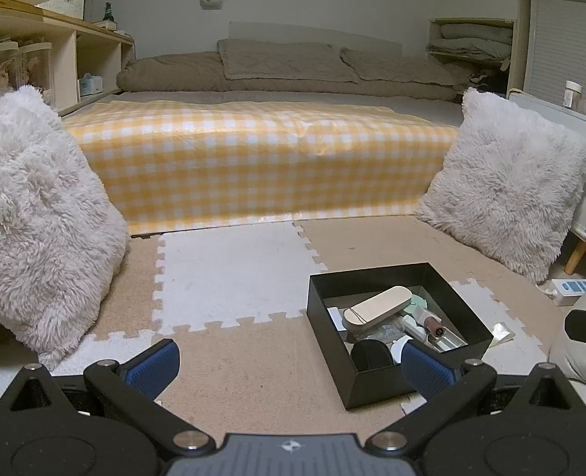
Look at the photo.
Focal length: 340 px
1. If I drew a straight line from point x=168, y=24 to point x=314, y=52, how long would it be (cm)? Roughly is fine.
88 cm.
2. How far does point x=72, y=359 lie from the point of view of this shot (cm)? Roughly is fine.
37 cm.
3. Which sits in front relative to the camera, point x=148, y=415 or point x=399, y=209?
Point x=148, y=415.
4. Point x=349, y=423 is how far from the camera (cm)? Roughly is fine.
33 cm.
